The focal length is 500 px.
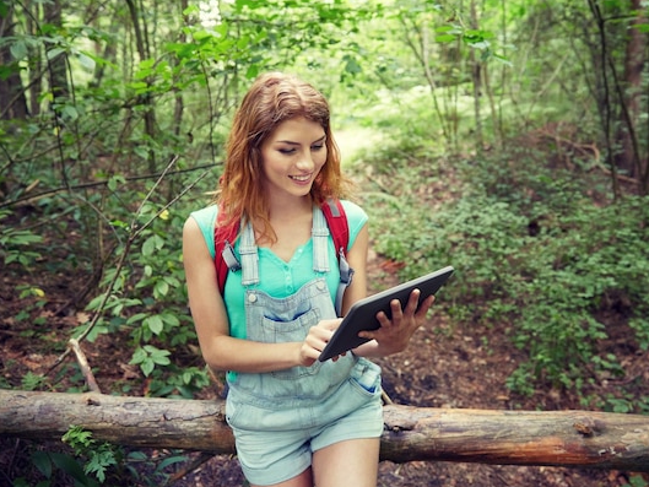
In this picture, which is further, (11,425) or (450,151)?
(450,151)

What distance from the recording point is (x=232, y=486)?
121 inches

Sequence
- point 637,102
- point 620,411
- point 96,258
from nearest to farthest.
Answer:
point 620,411 < point 96,258 < point 637,102

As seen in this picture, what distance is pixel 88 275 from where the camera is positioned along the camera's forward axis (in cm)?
460

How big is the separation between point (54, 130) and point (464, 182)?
532 cm

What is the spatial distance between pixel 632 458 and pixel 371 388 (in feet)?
4.20

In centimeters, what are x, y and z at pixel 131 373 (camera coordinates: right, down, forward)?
(-136, 92, 356)

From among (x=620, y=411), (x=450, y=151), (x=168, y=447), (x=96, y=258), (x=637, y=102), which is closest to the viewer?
(x=168, y=447)

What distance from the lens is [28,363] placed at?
338 centimetres

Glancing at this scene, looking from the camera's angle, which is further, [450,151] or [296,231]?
[450,151]

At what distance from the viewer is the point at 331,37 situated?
15.7 feet

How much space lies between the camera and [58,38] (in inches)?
103

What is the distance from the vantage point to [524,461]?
7.41ft

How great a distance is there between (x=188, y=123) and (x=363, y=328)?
5.51m

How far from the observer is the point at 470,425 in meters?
2.29

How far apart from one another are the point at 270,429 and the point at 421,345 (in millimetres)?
3008

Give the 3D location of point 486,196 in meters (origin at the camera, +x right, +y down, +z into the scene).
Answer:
(2.17, -0.62, 6.54)

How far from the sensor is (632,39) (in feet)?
22.2

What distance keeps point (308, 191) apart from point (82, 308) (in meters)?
3.02

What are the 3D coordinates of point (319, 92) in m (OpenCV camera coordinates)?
(-0.02, -0.59, 1.92)

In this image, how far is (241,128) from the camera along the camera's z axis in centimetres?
190

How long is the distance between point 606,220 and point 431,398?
285 cm

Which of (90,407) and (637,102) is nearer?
(90,407)
